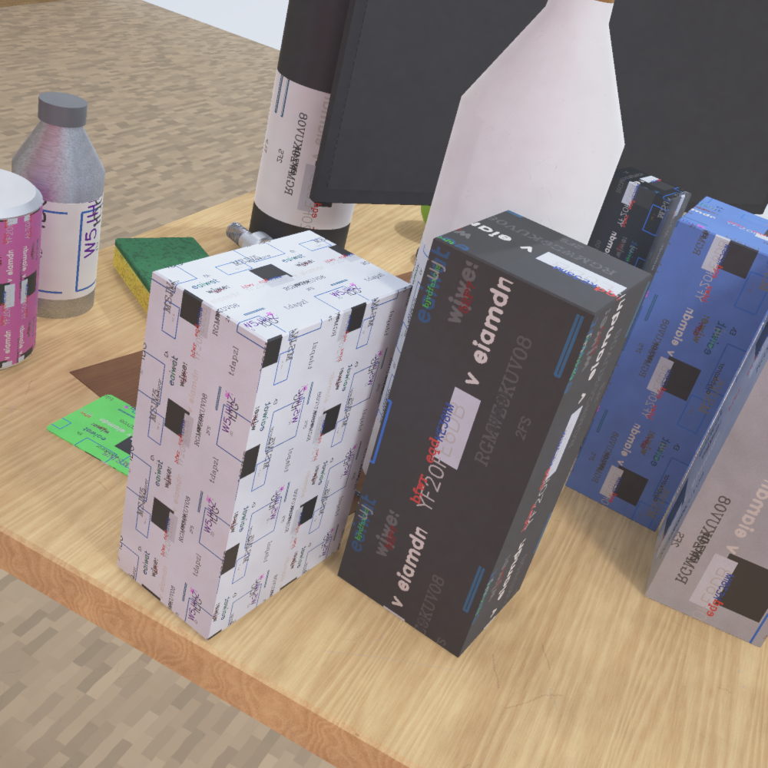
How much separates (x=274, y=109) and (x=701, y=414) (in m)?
0.425

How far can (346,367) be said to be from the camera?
0.417m

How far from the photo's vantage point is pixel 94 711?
1.478 meters

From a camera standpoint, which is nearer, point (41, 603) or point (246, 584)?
point (246, 584)

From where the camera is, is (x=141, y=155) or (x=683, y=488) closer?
(x=683, y=488)

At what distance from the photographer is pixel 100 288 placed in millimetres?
701

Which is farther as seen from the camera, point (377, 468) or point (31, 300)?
point (31, 300)

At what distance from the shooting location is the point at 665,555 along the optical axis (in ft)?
1.730

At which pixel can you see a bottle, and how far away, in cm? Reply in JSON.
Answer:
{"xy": [65, 203], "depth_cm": 60.6}

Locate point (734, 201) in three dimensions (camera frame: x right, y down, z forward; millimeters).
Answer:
(364, -189, 962)

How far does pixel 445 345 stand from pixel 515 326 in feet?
0.120

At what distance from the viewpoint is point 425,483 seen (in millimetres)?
442

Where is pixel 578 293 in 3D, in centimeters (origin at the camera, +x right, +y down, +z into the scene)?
(8.0, -3.7, 38.1)

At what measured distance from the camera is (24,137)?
3466 mm

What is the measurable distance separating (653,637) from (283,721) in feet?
0.704

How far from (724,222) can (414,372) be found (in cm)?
23.7

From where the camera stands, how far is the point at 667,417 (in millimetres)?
570

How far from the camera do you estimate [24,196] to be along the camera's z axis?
0.545 metres
